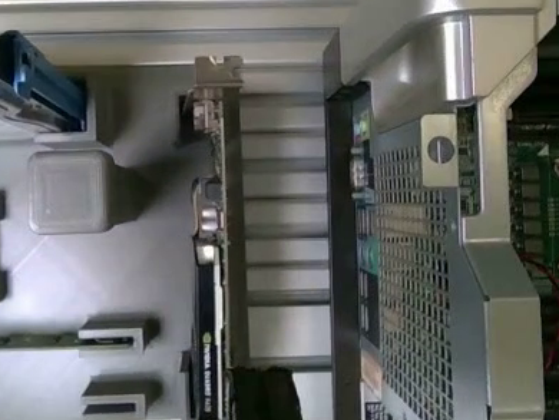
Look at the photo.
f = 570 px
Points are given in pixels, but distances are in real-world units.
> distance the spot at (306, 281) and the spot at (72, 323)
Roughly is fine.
14 centimetres
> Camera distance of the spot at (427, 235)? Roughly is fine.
22 centimetres
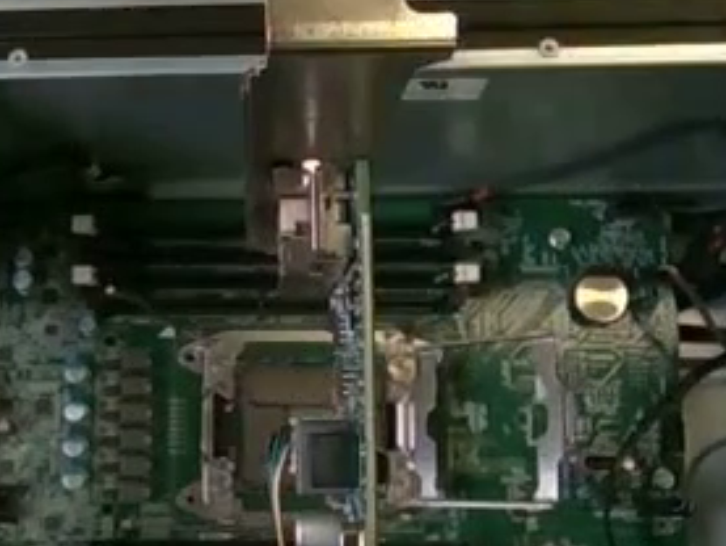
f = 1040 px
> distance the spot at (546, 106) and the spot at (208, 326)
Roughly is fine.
16 centimetres
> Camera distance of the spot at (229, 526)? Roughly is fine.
39 centimetres
